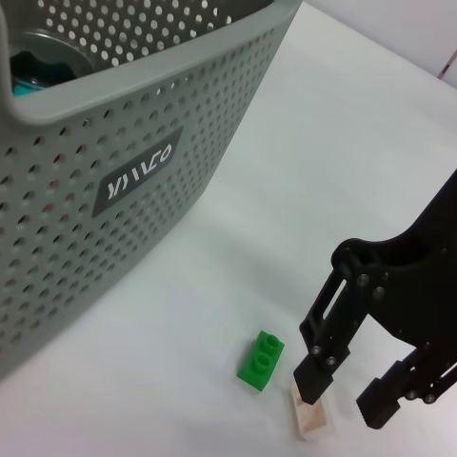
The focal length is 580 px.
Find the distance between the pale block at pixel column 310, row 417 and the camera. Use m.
0.30 m
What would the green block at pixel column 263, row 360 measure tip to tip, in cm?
3 cm
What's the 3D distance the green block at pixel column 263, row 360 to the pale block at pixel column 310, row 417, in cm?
4 cm
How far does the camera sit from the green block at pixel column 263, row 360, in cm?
31 cm
